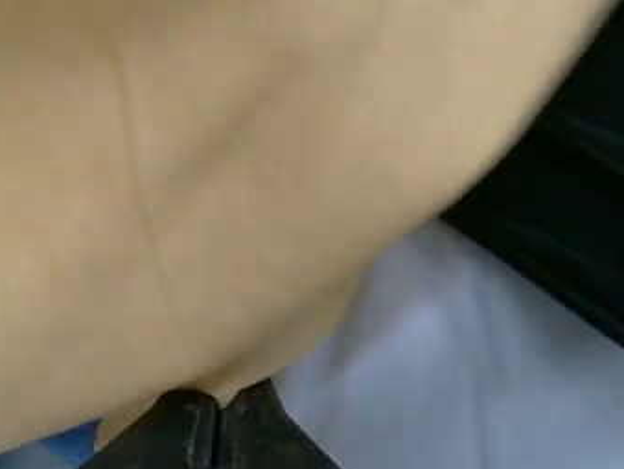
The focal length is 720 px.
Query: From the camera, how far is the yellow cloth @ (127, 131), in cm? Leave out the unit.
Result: 11.3
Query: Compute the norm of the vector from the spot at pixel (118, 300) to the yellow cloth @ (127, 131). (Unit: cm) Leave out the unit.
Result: 2.7
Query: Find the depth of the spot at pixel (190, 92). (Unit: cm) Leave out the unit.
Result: 11.2
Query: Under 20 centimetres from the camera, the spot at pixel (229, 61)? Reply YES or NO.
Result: YES.
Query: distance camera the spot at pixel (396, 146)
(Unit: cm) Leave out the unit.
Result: 11.3
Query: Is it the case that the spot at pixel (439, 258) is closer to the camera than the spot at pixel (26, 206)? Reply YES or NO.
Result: NO.
